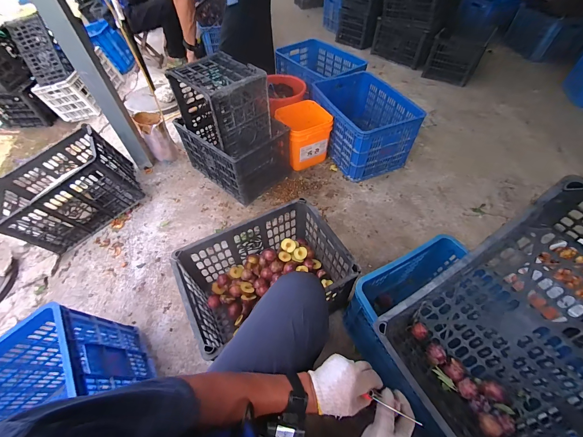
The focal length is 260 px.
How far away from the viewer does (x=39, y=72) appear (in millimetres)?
1735

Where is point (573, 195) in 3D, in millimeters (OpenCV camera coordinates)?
(536, -44, 488)

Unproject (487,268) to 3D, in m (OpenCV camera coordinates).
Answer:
(0.541, 0.139, 0.705)

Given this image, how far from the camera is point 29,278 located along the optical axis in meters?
1.180

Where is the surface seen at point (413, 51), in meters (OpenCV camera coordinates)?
(1.024, -1.396, 2.143)

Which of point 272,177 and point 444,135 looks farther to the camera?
point 444,135

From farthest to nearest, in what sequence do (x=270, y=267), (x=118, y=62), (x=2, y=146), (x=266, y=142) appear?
(x=118, y=62) > (x=2, y=146) > (x=266, y=142) > (x=270, y=267)

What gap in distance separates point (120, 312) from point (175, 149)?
0.863 m

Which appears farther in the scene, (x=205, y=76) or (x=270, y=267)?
(x=205, y=76)

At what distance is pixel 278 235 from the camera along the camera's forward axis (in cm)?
100.5

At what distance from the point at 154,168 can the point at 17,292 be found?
809 millimetres

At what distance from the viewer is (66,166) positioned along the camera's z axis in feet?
4.227

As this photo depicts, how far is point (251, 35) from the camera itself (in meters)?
1.396

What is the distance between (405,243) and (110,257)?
50.76 inches

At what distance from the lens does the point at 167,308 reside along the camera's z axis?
975 millimetres

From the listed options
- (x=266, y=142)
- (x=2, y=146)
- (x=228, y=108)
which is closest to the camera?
(x=228, y=108)

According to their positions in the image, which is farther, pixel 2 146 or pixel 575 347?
pixel 2 146

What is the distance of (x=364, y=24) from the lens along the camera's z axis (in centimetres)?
228.4

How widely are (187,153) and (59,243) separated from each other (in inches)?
28.80

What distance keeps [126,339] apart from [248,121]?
1097mm

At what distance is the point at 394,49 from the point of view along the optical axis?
2.222 metres

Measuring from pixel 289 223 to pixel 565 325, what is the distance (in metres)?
0.808

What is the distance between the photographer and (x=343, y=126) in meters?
1.359
